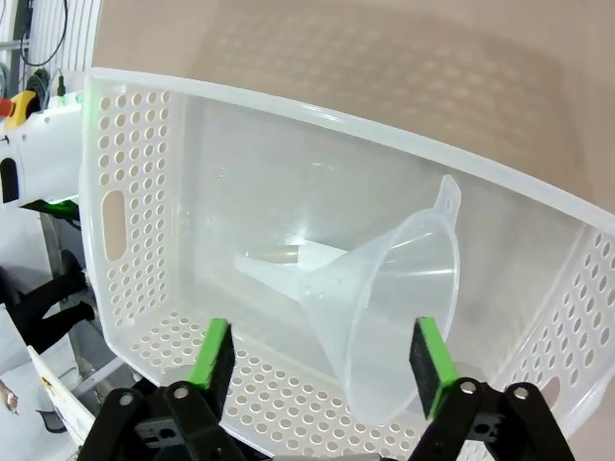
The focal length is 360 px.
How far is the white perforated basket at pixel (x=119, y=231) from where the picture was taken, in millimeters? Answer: 226 millimeters
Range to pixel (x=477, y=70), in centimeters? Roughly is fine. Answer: 15 centimeters
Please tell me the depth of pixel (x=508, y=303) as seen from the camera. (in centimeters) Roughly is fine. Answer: 18 centimeters
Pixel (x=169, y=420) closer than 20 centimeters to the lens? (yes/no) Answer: yes
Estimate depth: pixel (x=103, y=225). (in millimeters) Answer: 213 millimeters
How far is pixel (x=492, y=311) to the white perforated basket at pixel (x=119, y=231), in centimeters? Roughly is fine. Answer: 24 centimeters
